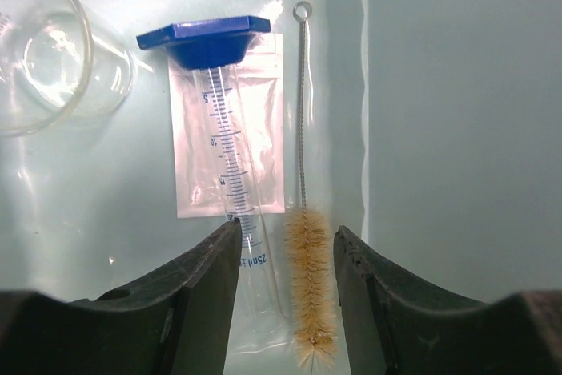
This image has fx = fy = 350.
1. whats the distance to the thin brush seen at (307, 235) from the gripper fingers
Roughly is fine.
6 centimeters
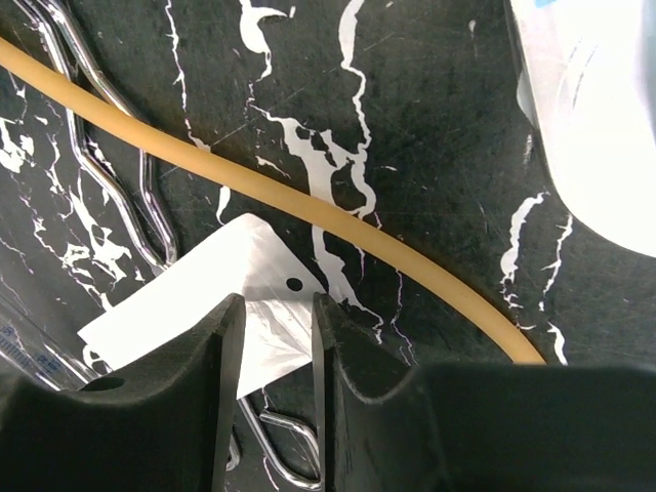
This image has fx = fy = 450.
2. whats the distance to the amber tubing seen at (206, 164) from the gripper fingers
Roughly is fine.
5 centimeters
